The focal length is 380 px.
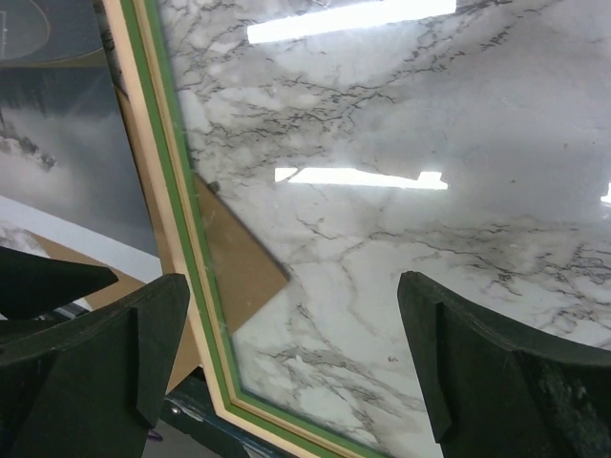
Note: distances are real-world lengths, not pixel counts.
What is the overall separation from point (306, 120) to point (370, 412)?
21.7 centimetres

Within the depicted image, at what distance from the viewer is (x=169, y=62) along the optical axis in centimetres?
23.9

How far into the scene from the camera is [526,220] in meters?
0.169

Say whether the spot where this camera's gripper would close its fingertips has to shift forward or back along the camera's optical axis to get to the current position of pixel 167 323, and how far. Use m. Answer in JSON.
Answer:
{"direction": "back", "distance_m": 0.022}

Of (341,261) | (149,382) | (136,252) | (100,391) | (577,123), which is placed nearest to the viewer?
(100,391)

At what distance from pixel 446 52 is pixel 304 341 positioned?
0.214 m

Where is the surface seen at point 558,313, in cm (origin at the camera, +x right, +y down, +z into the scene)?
(12.0, 4.0, 17.8)

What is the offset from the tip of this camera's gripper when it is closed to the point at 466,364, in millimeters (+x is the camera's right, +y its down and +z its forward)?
(44, 12, -61)

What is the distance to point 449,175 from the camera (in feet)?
0.584

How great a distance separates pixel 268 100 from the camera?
0.213 m

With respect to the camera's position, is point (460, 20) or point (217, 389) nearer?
point (460, 20)

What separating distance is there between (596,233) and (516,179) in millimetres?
39

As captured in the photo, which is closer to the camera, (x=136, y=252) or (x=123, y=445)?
(x=123, y=445)

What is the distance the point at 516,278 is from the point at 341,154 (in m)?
0.108

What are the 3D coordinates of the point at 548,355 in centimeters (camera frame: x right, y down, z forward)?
(4.2, 2.2, 6.4)

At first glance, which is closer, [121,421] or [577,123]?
[121,421]

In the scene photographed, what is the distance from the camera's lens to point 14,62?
326 mm

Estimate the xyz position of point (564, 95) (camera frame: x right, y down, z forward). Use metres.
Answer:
(0.099, -0.052, 0.143)

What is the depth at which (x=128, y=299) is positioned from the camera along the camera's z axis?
111 millimetres

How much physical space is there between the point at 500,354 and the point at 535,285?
128mm

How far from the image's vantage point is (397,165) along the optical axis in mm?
190

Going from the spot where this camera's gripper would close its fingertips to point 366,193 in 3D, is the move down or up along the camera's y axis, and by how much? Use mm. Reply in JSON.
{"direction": "up", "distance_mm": 40}

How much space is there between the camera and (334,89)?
190 millimetres

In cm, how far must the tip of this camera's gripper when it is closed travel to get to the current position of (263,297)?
14.2

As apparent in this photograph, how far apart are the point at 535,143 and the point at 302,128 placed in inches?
4.49

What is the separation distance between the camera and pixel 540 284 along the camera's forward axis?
6.97 inches

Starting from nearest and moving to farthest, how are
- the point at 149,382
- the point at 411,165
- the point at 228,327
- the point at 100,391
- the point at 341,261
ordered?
1. the point at 100,391
2. the point at 149,382
3. the point at 411,165
4. the point at 341,261
5. the point at 228,327
